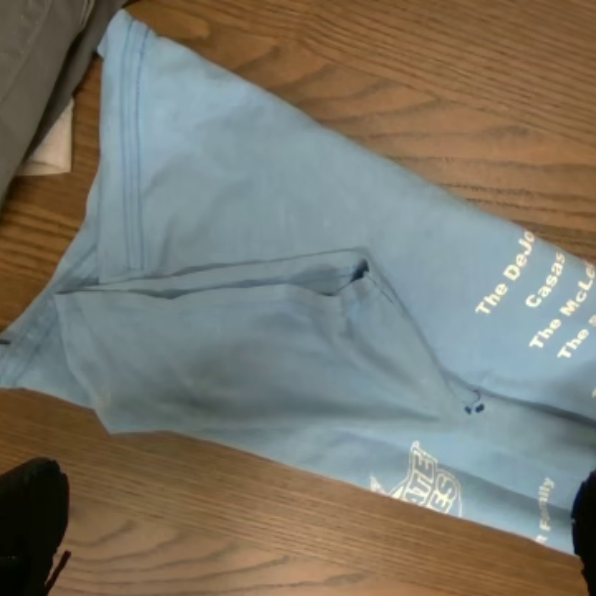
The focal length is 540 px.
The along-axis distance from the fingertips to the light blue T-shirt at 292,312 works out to 193 millimetres.
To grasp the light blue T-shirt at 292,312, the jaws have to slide left.
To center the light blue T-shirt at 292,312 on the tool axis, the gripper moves 18 millimetres left and 65 millimetres down.
